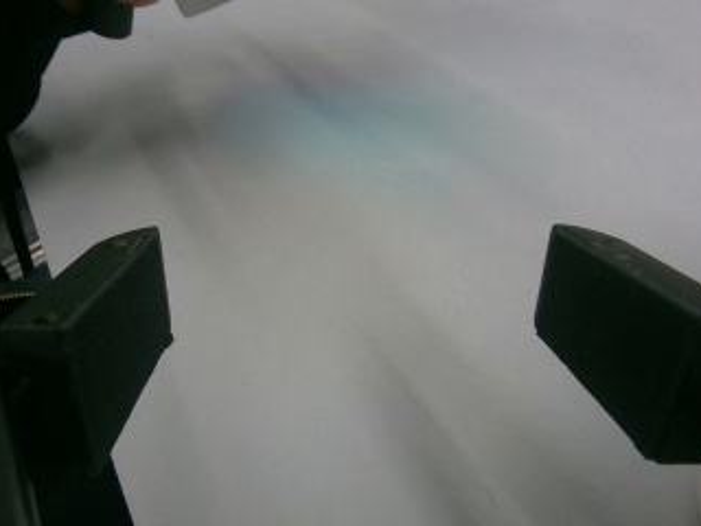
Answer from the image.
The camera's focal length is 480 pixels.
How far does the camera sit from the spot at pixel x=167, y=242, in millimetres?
237mm
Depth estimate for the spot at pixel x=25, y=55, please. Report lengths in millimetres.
273mm
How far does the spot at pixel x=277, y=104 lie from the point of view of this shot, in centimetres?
29.2cm
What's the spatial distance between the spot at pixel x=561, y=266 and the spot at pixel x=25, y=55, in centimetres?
32.2cm
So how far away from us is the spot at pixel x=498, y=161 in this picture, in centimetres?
23.2cm
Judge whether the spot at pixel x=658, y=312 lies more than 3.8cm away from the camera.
yes
